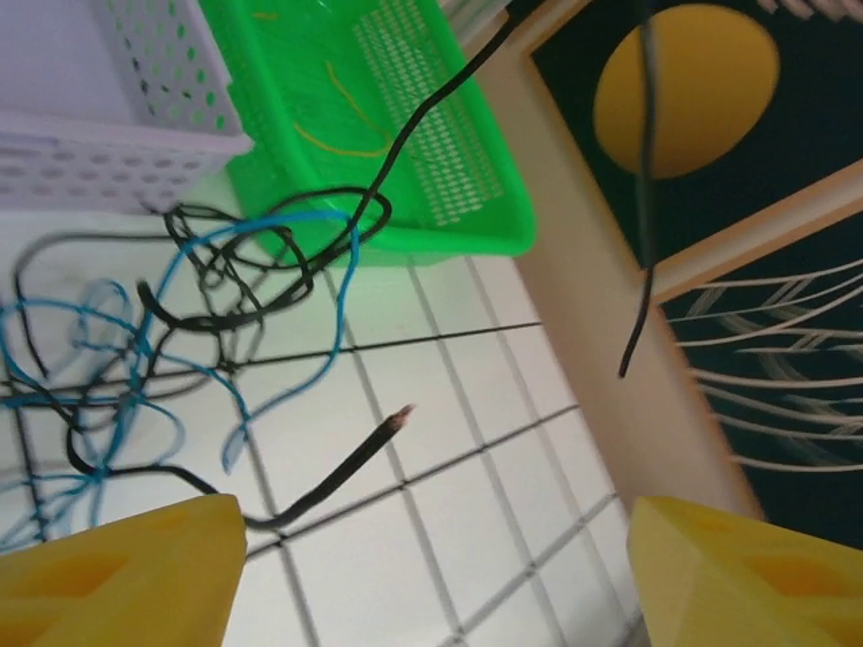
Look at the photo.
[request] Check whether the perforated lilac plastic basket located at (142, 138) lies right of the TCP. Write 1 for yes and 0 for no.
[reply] 0
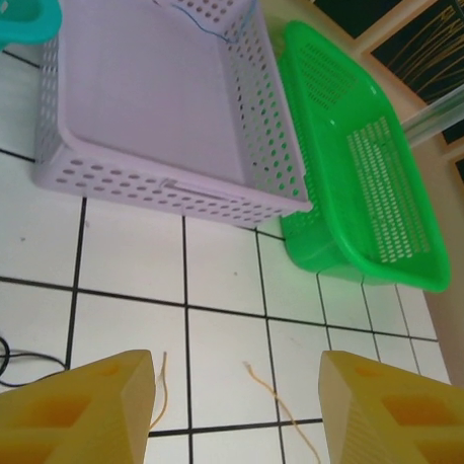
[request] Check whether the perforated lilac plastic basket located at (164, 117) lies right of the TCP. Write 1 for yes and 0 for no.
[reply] 0
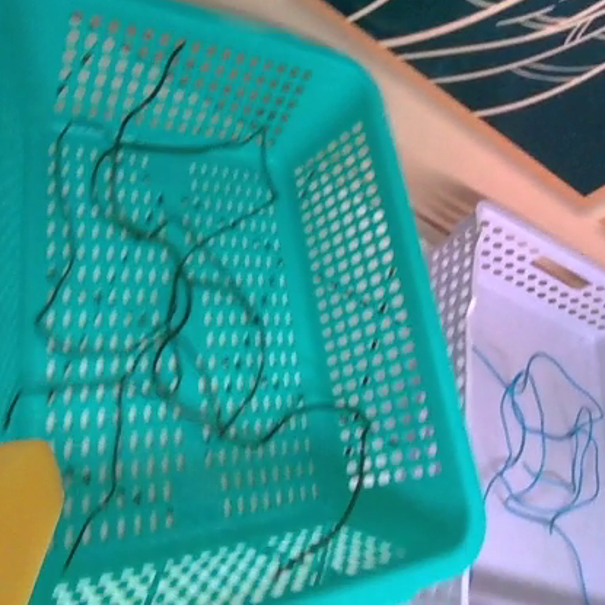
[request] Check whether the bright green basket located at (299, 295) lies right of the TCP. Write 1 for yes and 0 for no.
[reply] 0
